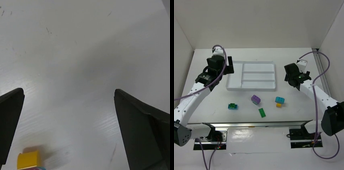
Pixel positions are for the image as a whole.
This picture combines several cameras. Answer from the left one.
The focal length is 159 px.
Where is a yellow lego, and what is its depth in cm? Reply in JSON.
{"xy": [29, 161], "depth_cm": 25.2}
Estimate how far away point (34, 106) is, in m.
0.286
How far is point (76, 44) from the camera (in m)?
0.297
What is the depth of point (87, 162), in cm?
29.5
